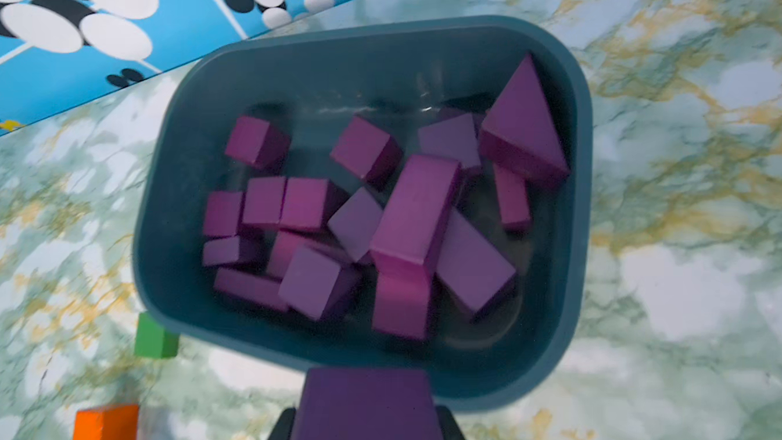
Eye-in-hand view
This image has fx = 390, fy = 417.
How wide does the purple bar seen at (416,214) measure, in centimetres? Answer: 3.0 cm
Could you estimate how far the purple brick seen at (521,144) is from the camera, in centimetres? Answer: 17.0 cm
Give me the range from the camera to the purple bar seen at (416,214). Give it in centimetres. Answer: 19.1 cm
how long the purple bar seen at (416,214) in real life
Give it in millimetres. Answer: 61 mm
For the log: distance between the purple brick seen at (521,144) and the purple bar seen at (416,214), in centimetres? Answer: 5.5 cm
